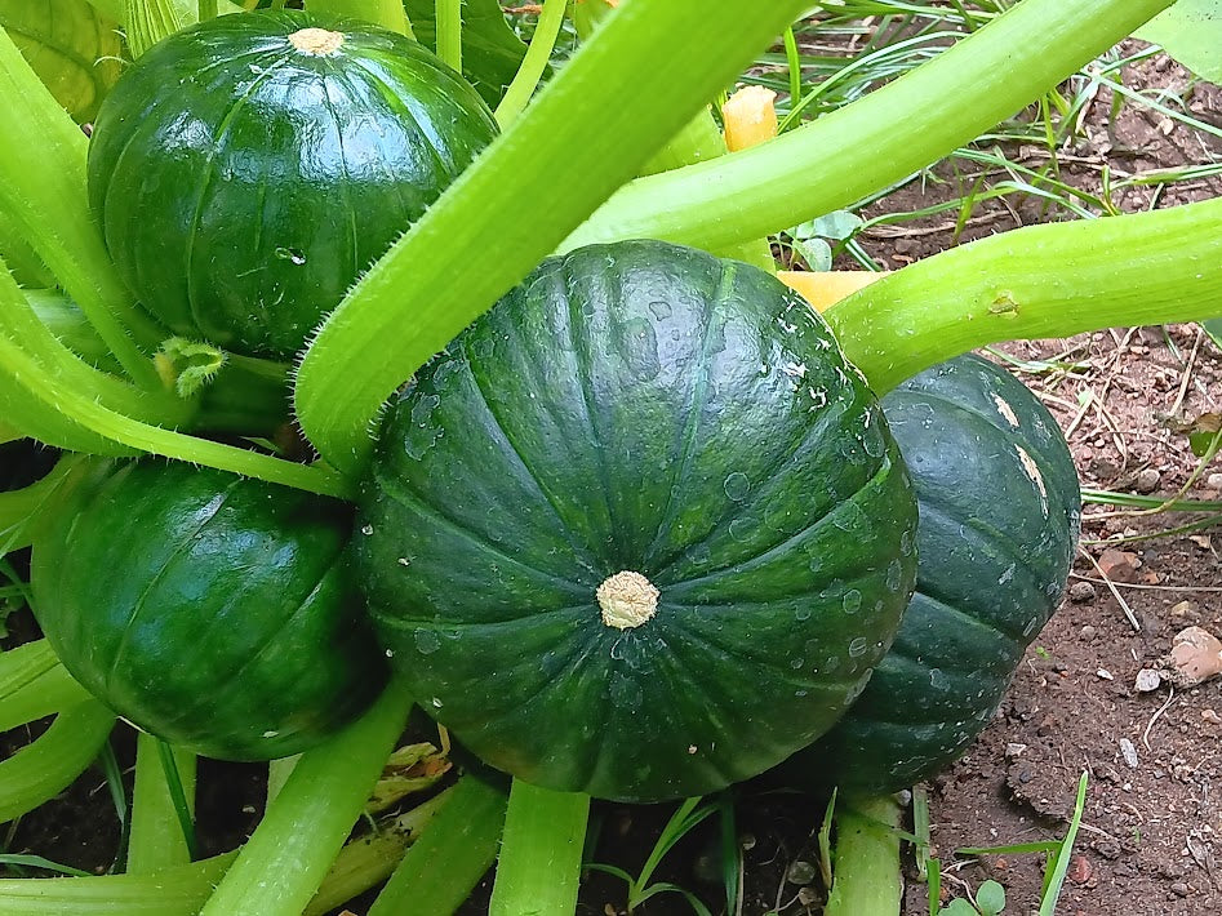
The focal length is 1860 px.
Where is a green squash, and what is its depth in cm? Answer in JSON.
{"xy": [636, 528], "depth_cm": 57.2}
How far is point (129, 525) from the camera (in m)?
0.645
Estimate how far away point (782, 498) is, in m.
0.582
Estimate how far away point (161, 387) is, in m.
0.652
